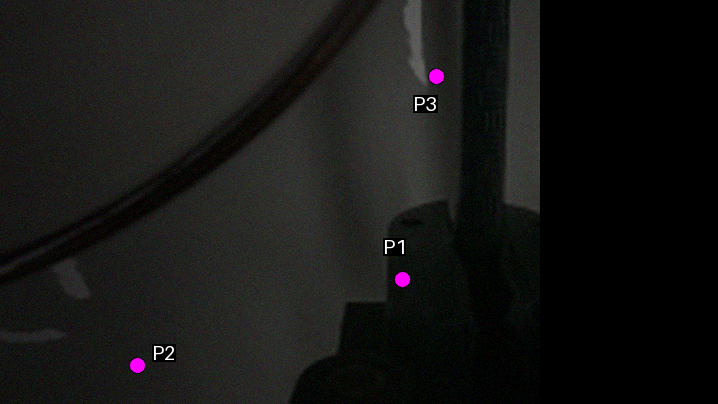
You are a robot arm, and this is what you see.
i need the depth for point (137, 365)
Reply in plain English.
I'd say 4.9 inches.
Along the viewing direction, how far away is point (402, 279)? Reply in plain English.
Point (402, 279) sits about 3.2 inches away.
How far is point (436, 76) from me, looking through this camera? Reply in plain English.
Roughly 4.6 inches.
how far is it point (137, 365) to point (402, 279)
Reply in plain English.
I'd say 2.4 inches.
